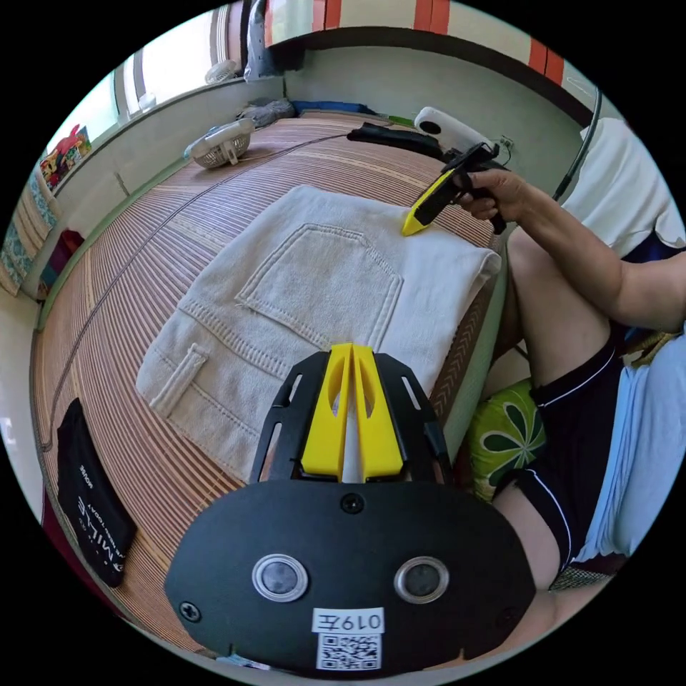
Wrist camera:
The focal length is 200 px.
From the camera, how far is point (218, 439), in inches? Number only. 6.8
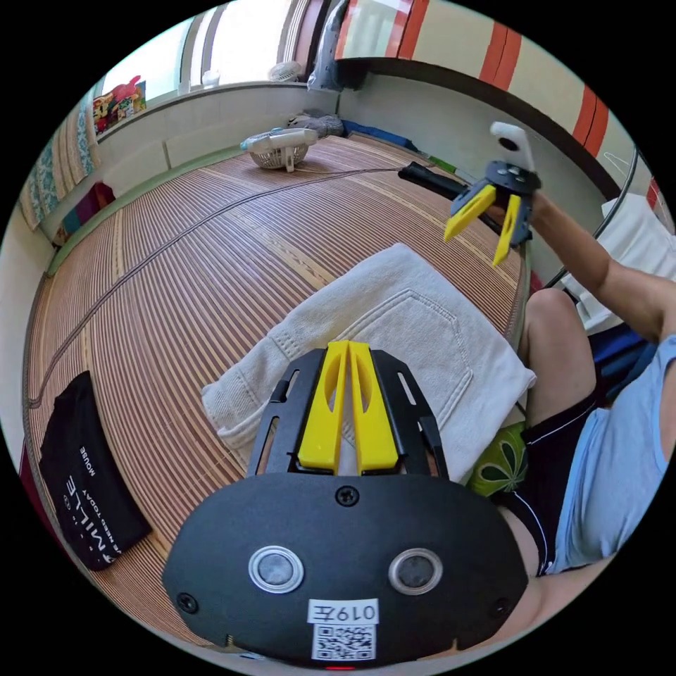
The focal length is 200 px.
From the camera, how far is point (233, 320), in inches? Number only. 13.0
